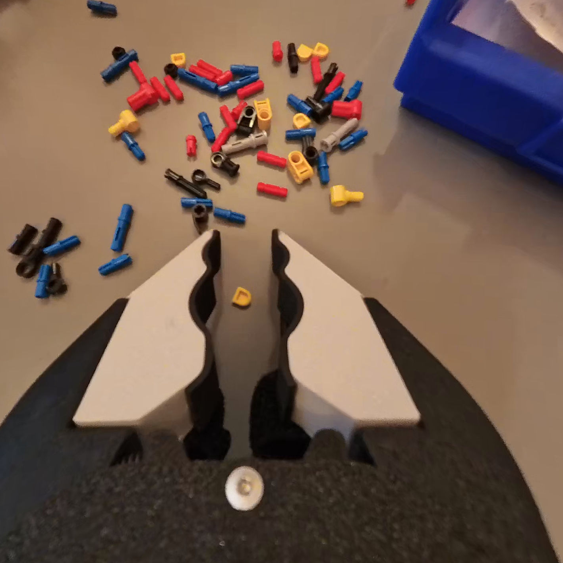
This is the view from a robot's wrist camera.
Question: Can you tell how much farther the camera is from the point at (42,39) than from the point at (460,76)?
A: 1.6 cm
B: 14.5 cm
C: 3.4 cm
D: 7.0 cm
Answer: C

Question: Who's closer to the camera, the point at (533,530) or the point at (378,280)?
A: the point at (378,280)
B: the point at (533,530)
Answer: B

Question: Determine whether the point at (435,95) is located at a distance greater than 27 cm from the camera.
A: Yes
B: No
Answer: B

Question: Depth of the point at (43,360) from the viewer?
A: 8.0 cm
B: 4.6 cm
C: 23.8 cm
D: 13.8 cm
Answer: D

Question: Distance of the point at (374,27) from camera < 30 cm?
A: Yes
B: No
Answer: A

